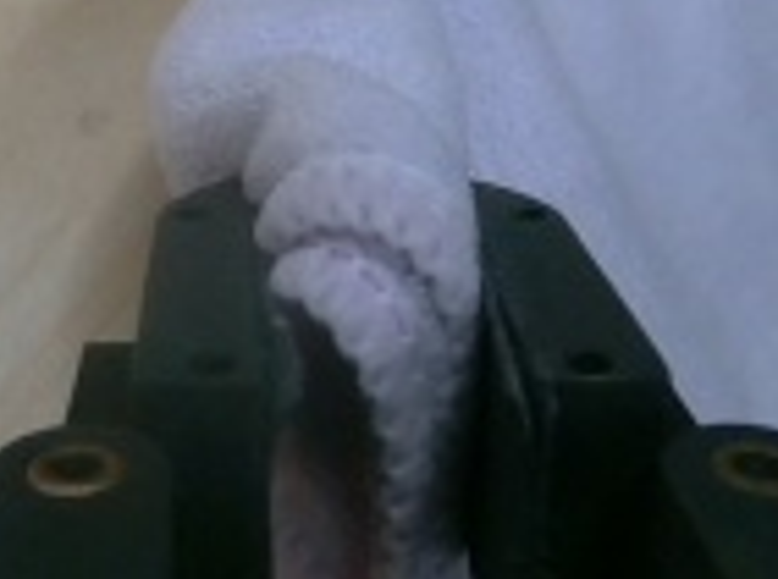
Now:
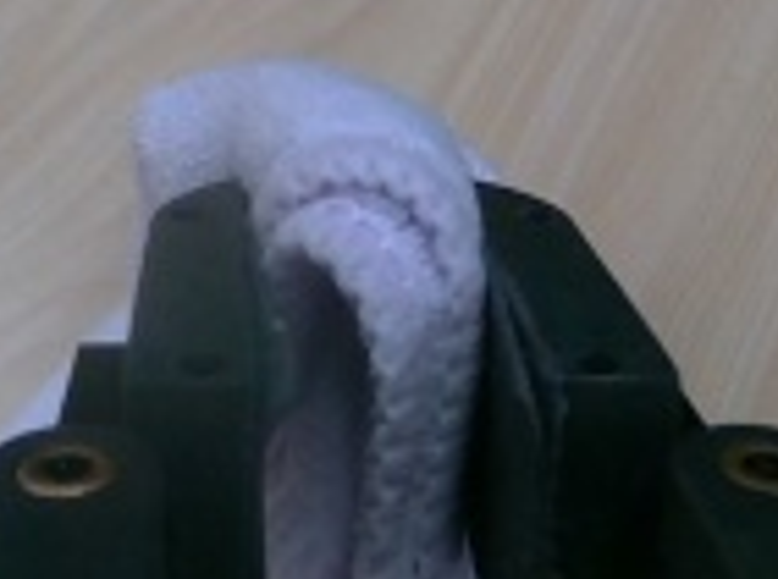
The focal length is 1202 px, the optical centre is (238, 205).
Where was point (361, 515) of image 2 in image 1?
moved
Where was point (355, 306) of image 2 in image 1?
moved
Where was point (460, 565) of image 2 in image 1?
on the gripper
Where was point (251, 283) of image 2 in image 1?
on the gripper
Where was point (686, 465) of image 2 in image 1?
on the gripper
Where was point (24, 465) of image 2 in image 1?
on the gripper
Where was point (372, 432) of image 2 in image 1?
moved
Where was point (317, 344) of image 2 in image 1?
moved
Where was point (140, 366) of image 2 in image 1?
on the gripper
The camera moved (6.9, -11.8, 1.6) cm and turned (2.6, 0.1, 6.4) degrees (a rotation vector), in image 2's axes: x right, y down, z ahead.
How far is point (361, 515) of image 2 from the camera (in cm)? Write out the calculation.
Same point in image 1: it moved, so can't triangulate
Estimated depth ≈ 9.2 cm
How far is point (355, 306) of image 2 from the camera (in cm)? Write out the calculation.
Same point in image 1: it moved, so can't triangulate
Estimated depth ≈ 9.0 cm
